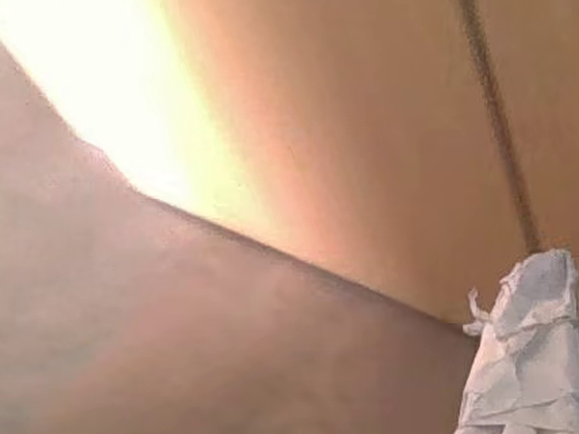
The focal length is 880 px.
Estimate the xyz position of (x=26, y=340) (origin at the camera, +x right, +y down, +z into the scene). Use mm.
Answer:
(-308, 152, 1139)

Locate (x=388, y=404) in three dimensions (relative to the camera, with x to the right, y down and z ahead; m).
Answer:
(0.099, 0.187, 0.865)

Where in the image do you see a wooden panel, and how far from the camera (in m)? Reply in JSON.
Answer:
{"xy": [566, 29], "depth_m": 0.480}

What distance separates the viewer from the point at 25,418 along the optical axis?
1.052 meters

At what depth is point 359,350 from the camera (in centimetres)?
92.5

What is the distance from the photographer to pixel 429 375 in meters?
0.870

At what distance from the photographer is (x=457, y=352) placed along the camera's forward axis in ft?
2.873

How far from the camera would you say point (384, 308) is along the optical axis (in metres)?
0.951

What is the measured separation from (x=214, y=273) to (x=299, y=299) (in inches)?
5.10

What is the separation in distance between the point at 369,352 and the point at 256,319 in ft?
0.503

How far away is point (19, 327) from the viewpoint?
45.66 inches

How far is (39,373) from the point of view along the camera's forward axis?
109.2cm

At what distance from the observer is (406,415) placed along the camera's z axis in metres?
0.849
